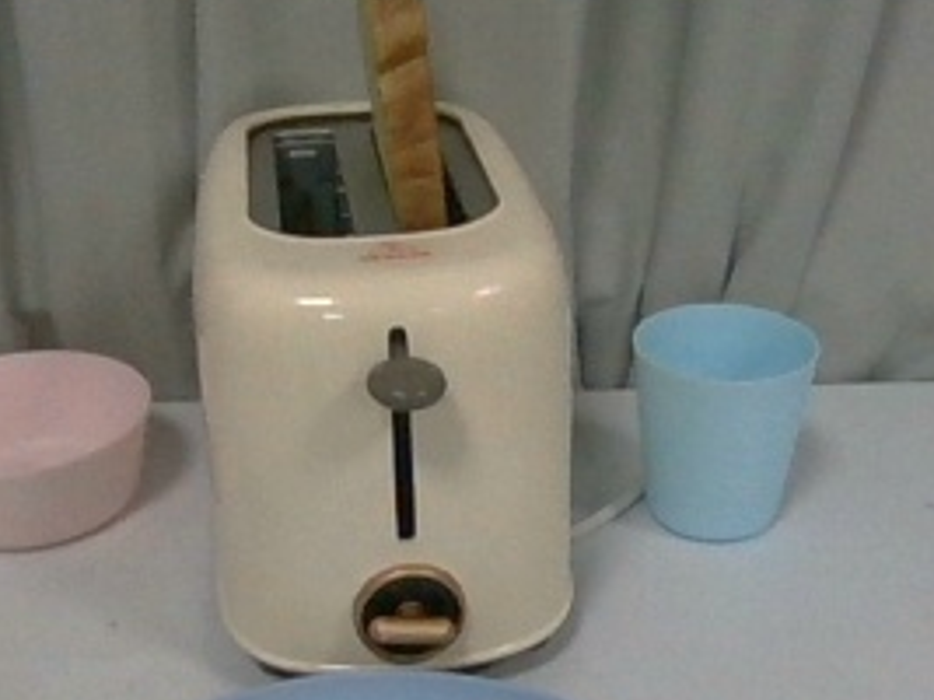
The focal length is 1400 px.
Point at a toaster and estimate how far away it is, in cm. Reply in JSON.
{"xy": [386, 365], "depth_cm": 44.0}
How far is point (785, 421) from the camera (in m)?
0.577
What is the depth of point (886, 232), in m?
0.670
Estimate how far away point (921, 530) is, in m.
0.612
